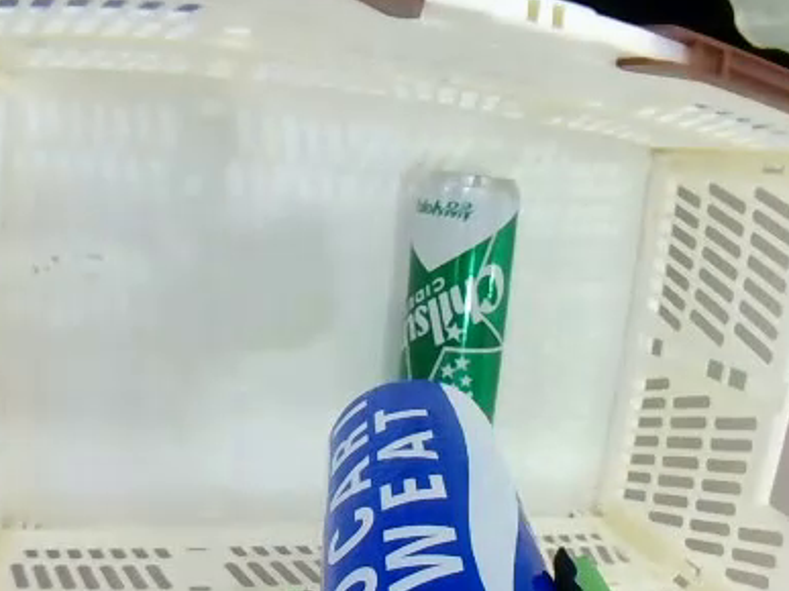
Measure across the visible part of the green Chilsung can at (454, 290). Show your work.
True size ≈ 5.0 cm
Edge pixels: (406, 286), (508, 296)
Size in the image = √((508 - 406)² + (296 - 286)²) = 102 px
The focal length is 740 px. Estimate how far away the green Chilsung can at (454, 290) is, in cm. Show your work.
Distance from the camera = focal length · true size / size in the image = 740 · 5.0 / 102 = 36.3 cm
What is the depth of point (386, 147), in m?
0.366
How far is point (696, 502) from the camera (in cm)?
37.9
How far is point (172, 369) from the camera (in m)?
0.368
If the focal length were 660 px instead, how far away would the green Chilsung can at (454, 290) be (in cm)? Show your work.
Distance from the camera = focal length · true size / size in the image = 660 · 5.0 / 102 = 32.4 cm
